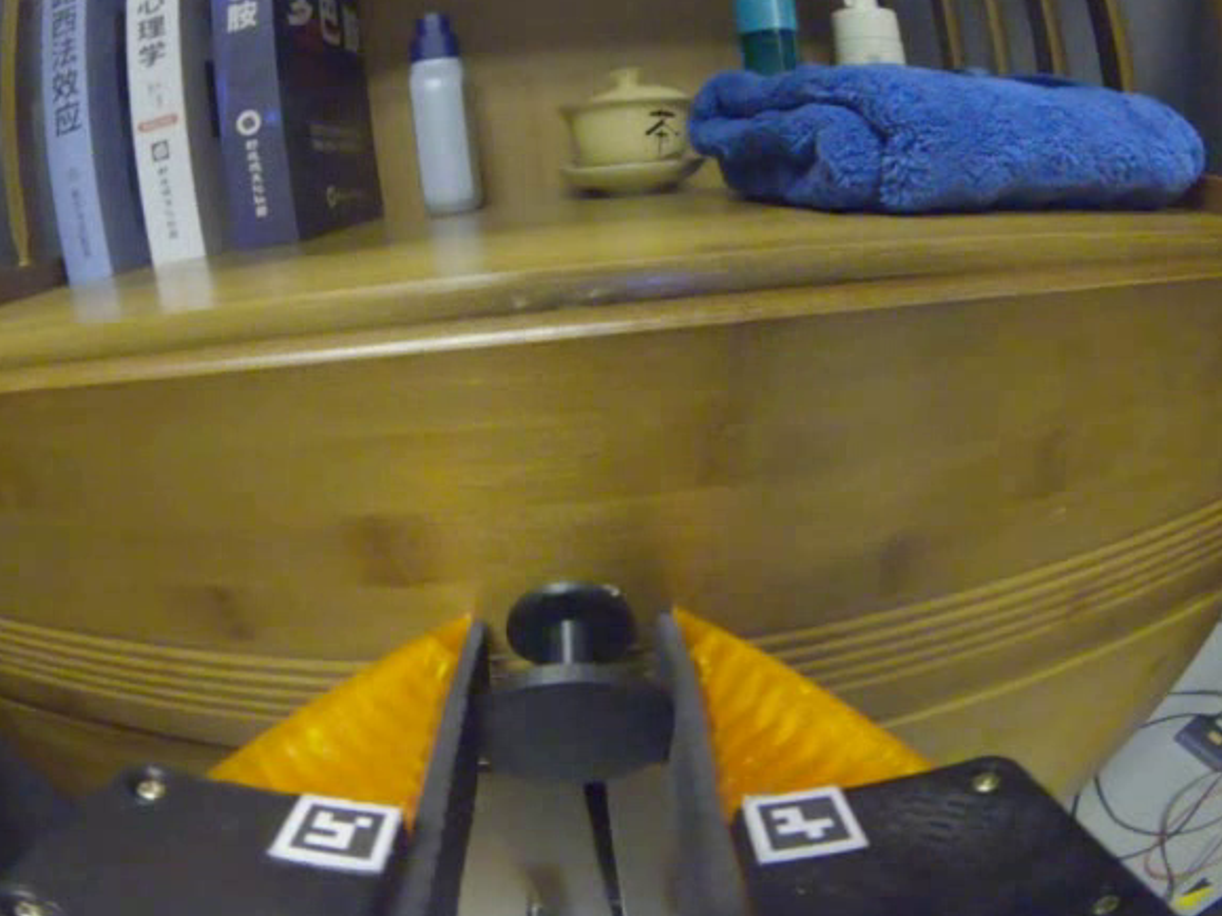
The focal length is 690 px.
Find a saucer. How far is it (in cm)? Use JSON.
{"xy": [657, 174], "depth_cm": 36.1}
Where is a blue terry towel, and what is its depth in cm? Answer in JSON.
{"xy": [836, 136], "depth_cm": 17.9}
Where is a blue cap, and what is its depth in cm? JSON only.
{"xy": [760, 5], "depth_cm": 34.1}
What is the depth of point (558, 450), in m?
0.130
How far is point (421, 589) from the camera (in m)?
0.139
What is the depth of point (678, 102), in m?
0.351
